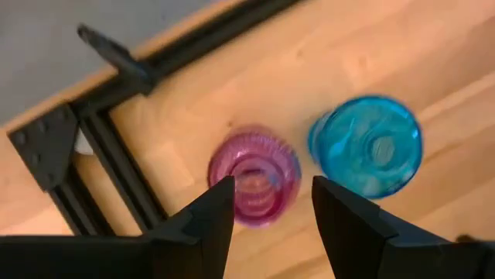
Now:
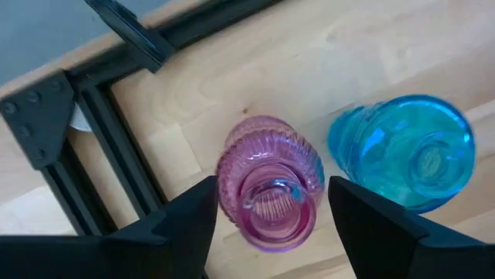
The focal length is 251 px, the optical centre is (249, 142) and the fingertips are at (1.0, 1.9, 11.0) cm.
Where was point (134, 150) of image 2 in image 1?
[133, 168]
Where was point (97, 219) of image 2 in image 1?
[100, 233]
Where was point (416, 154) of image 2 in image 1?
[369, 144]
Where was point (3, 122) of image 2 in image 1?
[14, 152]
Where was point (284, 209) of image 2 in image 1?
[263, 196]
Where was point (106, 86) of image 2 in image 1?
[105, 112]
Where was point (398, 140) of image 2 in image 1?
[356, 135]
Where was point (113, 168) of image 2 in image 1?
[115, 185]
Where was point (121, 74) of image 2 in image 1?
[118, 100]
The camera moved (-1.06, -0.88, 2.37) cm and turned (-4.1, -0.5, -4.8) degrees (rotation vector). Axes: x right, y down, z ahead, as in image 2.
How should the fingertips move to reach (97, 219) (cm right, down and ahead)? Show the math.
Match in image 1: (100, 233)
Lens distortion: small
Without the rotation = (100, 233) rotated by (4.1, 0.5, 4.8) degrees = (100, 201)
Shift in y = 201 - 219 = -18 px
Pixels from centre = 201 - 142 = 59 px
Depth = (focal length × move down - pixels from centre × move ahead) / shift = (251 × (-0.88) - 59 × 2.37) / (-18) = (-220.88 - 139.83) / (-18) = -360.71 / (-18) = 20.0 cm
Right of the camera ≈ -12.3 cm
Down from the camera ≈ 6.3 cm
From the fingertips = (right, down, depth) - fingertips = (-12.3, 6.3, 20.0) - (1.0, 1.9, 11.0) = (-13.3, 4.4, 9.0) cm
Between the fingers? no
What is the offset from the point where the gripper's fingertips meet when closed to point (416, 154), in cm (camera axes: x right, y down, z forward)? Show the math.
Match in image 1: (369, 144)
Lens distortion: small
Without the rotation = (369, 144) rotated by (4.1, 0.5, 4.8) degrees = (372, 136)
Shift in x = 372 - 416 = -44 px
Pixels from centre = 372 - 249 = 123 px
Depth = (focal length × move right - pixels from centre × move ahead) / shift = (251 × (-1.06) - 123 × 2.37) / (-44) = (-266.06 - 291.51) / (-44) = -557.57 / (-44) = 12.7 cm
Right of the camera = (x - centre x) × depth / focal length = (416 - 249) × 12.7 / 251 = 8.4 cm
Down from the camera = (y - centre y) × depth / focal length = (154 - 142) × 12.7 / 251 = 0.6 cm
From the fingertips = (right, down, depth) - fingertips = (8.4, 0.6, 12.7) - (1.0, 1.9, 11.0) = (7.4, -1.3, 1.7) cm
Between the fingers? no
